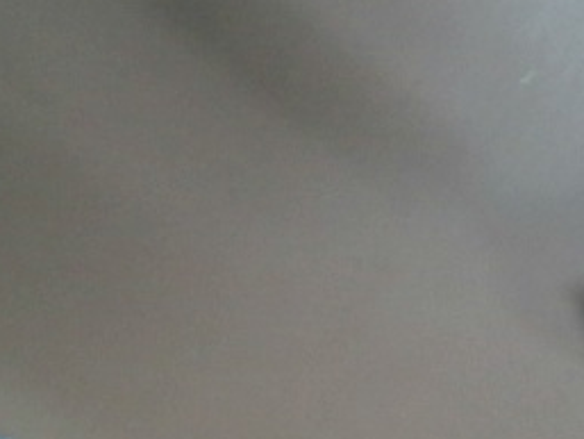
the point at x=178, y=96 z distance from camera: 16.8 inches
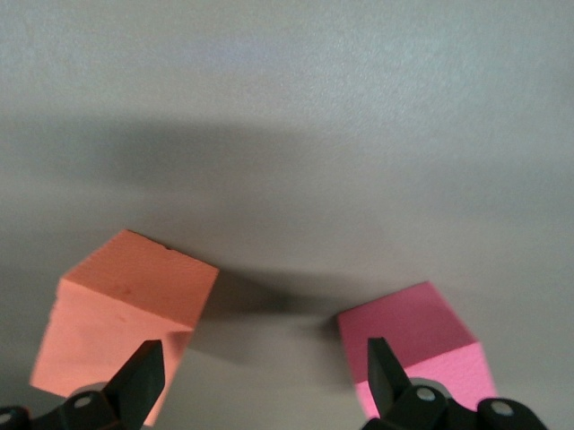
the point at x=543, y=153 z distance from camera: 7.2 inches
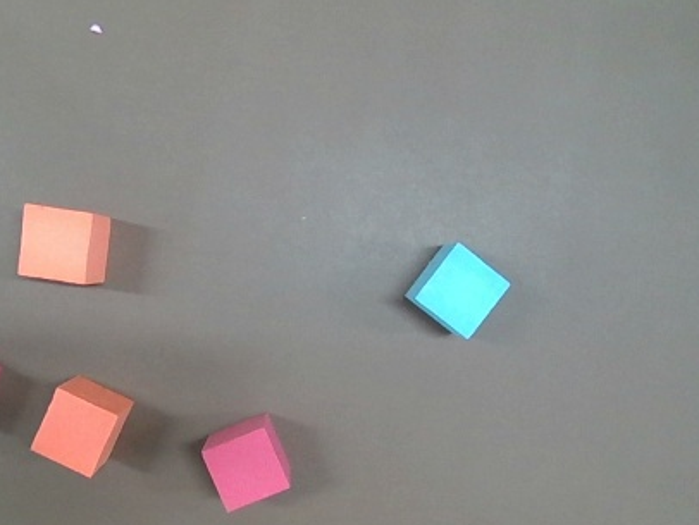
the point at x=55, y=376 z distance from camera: 23.9 inches
